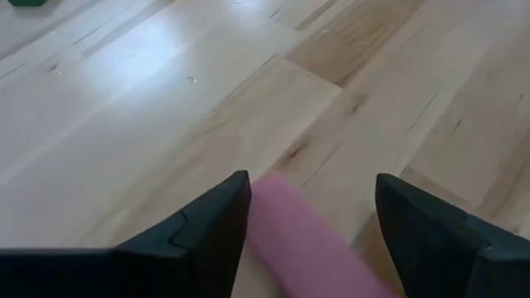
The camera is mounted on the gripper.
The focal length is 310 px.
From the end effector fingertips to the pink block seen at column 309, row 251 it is 2cm.
